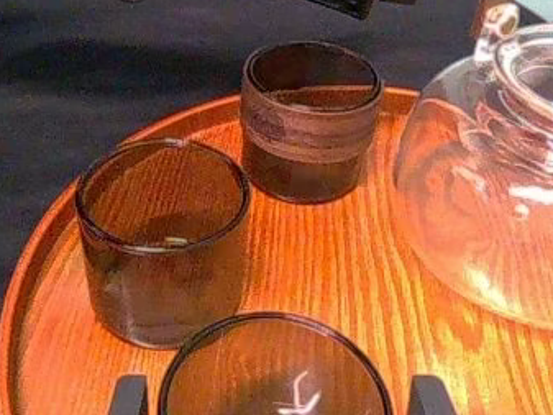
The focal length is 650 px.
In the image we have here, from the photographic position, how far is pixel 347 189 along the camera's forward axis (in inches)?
13.53

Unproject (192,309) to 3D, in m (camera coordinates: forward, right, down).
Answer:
(0.252, -0.033, 0.040)

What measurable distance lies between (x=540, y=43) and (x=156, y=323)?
199mm

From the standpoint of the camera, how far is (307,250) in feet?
1.029

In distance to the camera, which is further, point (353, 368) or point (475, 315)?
point (475, 315)

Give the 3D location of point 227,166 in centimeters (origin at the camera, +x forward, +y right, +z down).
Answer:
(26.4, -2.0, -1.7)

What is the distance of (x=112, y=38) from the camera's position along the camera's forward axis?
0.472 m

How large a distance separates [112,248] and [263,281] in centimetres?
9.1

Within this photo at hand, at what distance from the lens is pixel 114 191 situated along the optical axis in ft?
0.884

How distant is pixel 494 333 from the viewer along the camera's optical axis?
28.3 cm

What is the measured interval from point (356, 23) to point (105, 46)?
0.658 feet

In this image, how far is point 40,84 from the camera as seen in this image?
41.5 cm

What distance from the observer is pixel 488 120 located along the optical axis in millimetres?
270

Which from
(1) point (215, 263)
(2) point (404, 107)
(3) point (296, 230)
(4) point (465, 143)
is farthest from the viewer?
(2) point (404, 107)

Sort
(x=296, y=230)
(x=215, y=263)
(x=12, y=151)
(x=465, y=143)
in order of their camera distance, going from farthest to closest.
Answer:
(x=12, y=151), (x=296, y=230), (x=465, y=143), (x=215, y=263)

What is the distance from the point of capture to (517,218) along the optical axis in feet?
0.843

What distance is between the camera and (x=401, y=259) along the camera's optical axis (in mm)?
313

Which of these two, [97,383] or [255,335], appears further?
[97,383]

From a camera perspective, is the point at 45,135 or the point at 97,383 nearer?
the point at 97,383

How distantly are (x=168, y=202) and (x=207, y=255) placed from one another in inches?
2.62

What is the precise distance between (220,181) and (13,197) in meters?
0.127

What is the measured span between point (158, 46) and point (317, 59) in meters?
0.164

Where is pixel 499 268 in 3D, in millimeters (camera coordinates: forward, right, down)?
(266, 91, 25)
